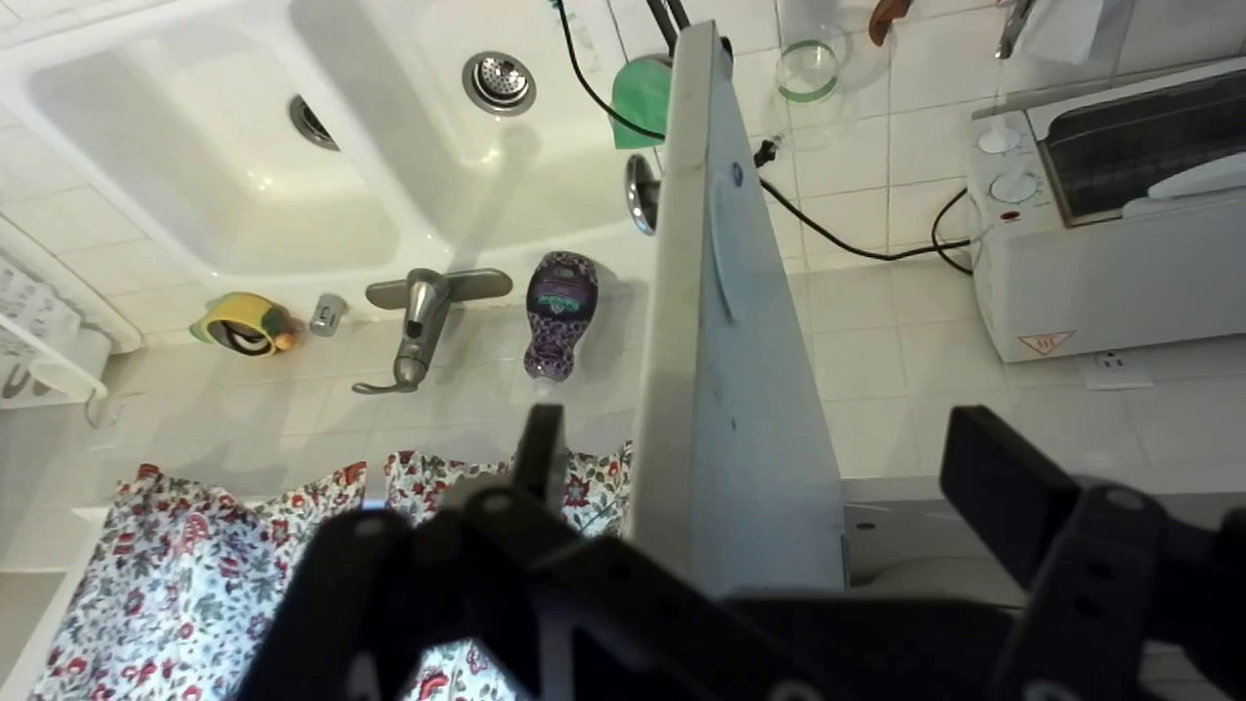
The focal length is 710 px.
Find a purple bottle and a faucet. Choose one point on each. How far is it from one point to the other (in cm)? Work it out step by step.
Purple bottle: pixel (560, 312), depth ≈ 100.0 cm
Faucet: pixel (419, 326), depth ≈ 92.1 cm
Difference across the image ≈ 17.6 cm
Depth difference = 100.0 − 92.1 = 7.9 cm
Distance = √(difference across the image² + depth difference²) = √(17.6² + 7.9²) = 19.3 cm
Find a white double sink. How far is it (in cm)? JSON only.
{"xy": [370, 146], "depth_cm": 97.6}
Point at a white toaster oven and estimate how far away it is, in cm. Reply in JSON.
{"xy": [1100, 263], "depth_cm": 70.2}
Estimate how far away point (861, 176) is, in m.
0.90
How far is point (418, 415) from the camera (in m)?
1.12
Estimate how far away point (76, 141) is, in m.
1.00
